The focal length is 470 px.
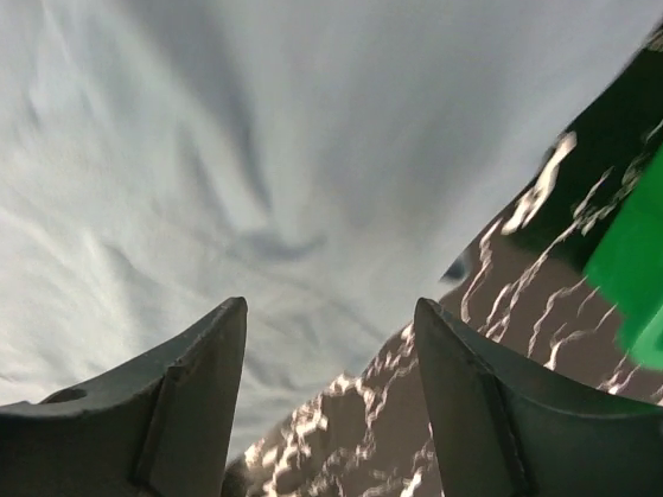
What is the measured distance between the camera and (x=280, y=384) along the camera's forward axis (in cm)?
26.3

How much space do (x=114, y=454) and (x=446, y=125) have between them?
0.605 feet

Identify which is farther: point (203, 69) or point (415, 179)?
point (415, 179)

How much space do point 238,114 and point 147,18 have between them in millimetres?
46

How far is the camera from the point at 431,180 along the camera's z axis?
0.22 metres

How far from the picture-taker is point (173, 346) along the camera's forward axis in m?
0.10

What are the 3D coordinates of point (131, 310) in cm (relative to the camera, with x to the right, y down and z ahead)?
(-9.6, 3.0, 22.3)

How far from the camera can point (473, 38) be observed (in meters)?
0.19

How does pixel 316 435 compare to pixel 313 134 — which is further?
pixel 316 435

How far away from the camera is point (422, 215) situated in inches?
8.85

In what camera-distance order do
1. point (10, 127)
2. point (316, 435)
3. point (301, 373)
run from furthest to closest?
1. point (316, 435)
2. point (301, 373)
3. point (10, 127)

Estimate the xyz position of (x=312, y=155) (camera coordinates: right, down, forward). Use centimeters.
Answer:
(-0.8, -4.0, 20.2)

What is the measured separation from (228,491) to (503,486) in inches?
10.80

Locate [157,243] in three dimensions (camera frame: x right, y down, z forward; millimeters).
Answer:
(-78, -2, 209)

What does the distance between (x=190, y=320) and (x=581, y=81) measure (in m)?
0.22

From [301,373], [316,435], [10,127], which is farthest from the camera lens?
[316,435]

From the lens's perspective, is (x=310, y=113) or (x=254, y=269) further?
(x=254, y=269)

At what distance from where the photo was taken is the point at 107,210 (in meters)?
0.20

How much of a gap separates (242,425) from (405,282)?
0.423ft

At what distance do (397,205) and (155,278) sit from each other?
0.389 feet

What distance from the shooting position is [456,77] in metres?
0.20

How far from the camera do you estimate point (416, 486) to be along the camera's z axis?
13.23 inches

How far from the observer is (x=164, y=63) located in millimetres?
174
